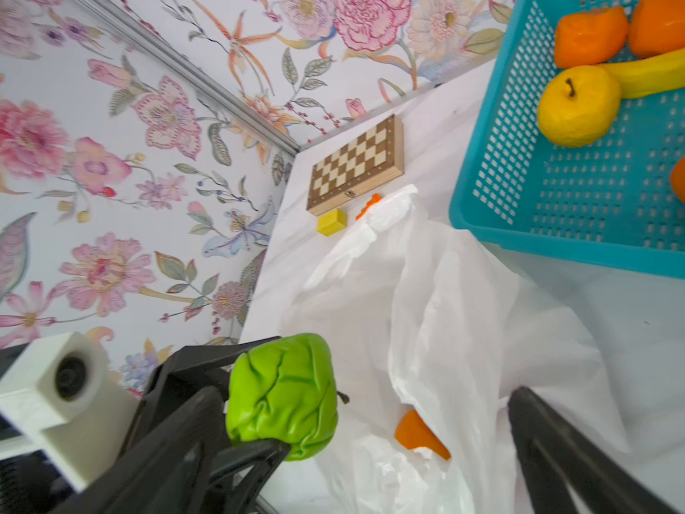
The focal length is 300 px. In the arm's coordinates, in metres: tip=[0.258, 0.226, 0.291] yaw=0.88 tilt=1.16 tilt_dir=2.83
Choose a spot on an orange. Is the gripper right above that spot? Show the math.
Orange: at (419, 435)
Where the gripper would land: (472, 413)
Gap right in the picture ≈ -0.113 m
Gap up in the picture ≈ -0.011 m
Picture right, in the arm's axes = (cos(yaw), sin(yaw)) = (cos(0.88), sin(0.88)) = (0.637, 0.771)
Picture up, in the arm's axes = (-sin(yaw), cos(yaw)) = (-0.771, 0.637)
Move = gap right * picture right + gap up * picture up = -0.113 * (0.637, 0.771) + (-0.011) * (-0.771, 0.637) = (-0.064, -0.094) m
Goal = tip + move = (0.258, 0.226) + (-0.064, -0.094) = (0.194, 0.132) m
Length of the move = sqrt((-0.064)^2 + (-0.094)^2) = 0.114 m
Lined up (within 0.02 m)? 0.114 >= 0.02, so no
